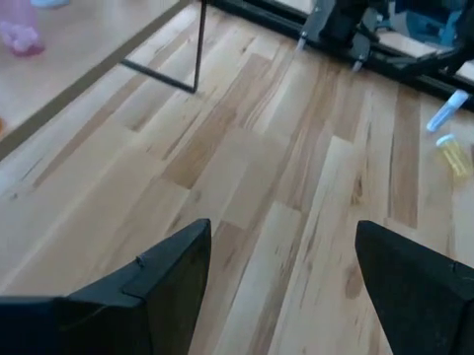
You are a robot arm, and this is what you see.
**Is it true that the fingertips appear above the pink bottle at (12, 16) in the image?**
No.

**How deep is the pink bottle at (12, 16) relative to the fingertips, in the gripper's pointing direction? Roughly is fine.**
Around 12 cm forward.

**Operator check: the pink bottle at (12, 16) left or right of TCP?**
Left.

